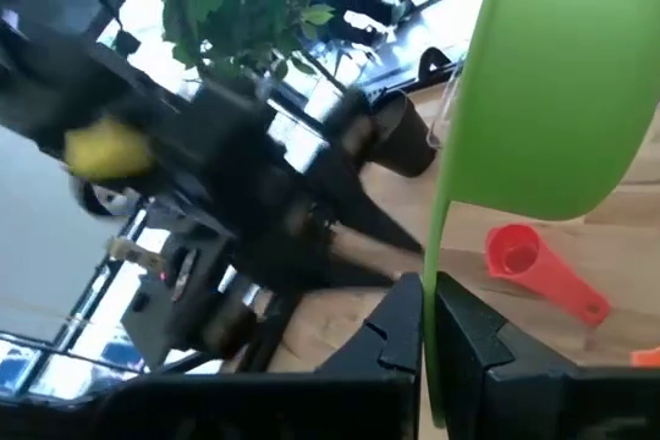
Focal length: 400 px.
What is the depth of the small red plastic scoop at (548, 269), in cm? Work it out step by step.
True span ≈ 12.8 cm
Endpoints: (487, 238), (605, 299)
Apparent span = sqrt((605 - 487)^2 + (299 - 238)^2) = 133 px
Distance = focal length * true span / apparent span = 400 * 12.8 / 133 = 38.5 cm
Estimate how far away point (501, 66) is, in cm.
9.0
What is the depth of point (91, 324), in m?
2.625
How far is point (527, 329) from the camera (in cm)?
39.2
